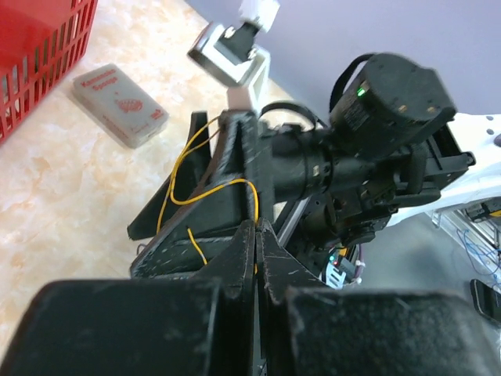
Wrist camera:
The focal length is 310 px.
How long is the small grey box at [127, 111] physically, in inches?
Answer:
4.6 inches
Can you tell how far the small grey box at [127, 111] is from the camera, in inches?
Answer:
16.0 inches
